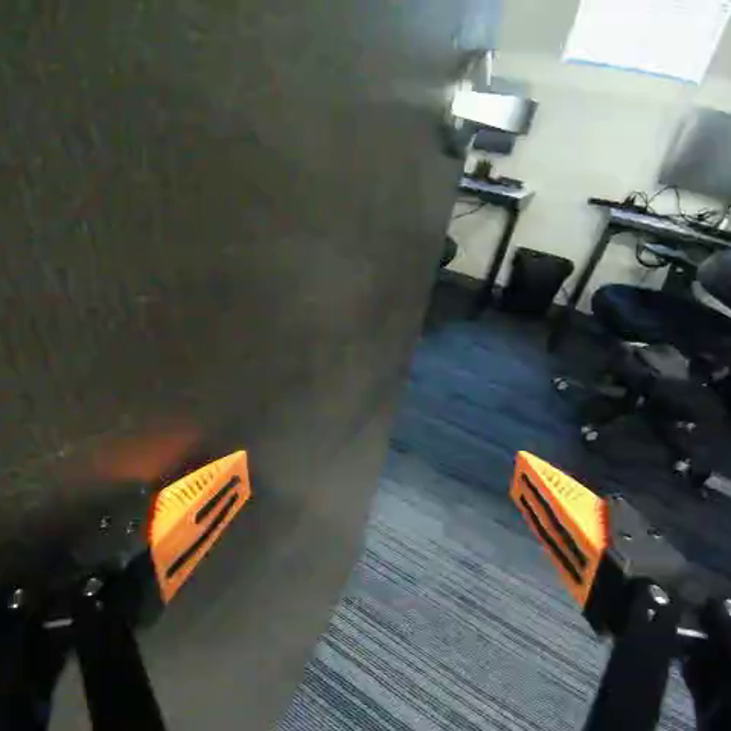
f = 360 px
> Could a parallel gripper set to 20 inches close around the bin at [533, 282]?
Yes
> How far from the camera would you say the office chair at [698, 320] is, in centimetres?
134.3 centimetres
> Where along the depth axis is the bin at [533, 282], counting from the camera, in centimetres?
240.9 centimetres
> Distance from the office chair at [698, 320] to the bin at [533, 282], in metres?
1.156 metres
